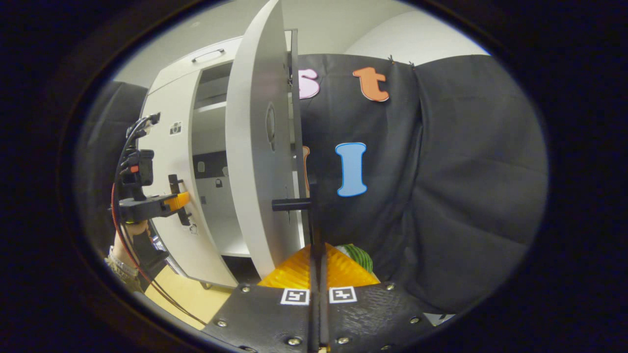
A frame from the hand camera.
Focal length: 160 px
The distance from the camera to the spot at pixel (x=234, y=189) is 8.8 cm.
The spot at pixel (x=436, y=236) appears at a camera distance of 40.6 cm.
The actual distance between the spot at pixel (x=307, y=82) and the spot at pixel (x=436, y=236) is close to 74.6 cm.
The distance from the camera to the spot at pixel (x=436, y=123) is 40.7 cm.
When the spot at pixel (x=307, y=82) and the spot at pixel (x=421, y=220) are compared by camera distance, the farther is the spot at pixel (x=421, y=220).
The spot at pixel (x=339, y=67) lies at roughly 41.2 cm from the camera.
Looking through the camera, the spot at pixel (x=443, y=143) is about 39.3 cm away.
